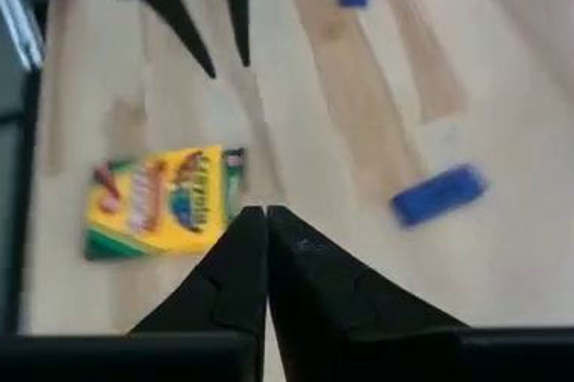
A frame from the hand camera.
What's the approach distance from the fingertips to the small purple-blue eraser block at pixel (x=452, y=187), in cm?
Around 16.8 cm forward.
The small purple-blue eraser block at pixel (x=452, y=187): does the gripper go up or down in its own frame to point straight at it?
It's down in the gripper's frame.
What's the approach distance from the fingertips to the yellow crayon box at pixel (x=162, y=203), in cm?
Around 21.1 cm forward.
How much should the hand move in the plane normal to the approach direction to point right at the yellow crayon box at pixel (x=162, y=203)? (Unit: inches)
You'd move 2.1 in to the left and 3.8 in down.
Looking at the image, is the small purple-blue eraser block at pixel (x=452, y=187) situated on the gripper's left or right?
Pretty sure it's right.
